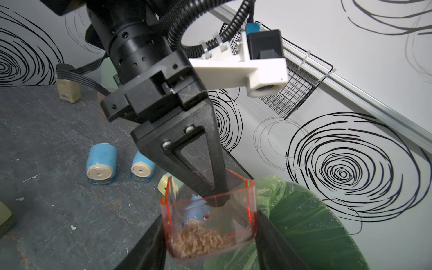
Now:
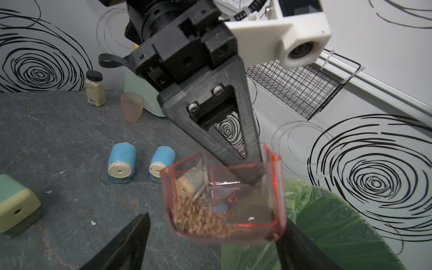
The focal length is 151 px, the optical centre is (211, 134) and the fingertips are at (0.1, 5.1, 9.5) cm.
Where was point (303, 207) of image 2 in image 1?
[278, 201]
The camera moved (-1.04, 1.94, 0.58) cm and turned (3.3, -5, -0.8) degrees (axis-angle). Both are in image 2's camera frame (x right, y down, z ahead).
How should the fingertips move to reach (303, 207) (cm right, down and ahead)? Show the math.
In image 1: (278, 201)
Lens distortion: small
Without the rotation = (278, 201) rotated by (-3.3, 5, 0.8) degrees = (296, 216)
Shift in y = 216 - 207 = 9 px, too small to triangulate
Estimated depth: about 26.7 cm
Right of the camera: about 16.4 cm
Down from the camera: about 12.1 cm
From the fingertips = (right, down, depth) - fingertips = (16.4, 12.1, 26.7) - (0.1, 5.1, 9.5) = (16.3, 7.0, 17.2) cm
Between the fingers? no
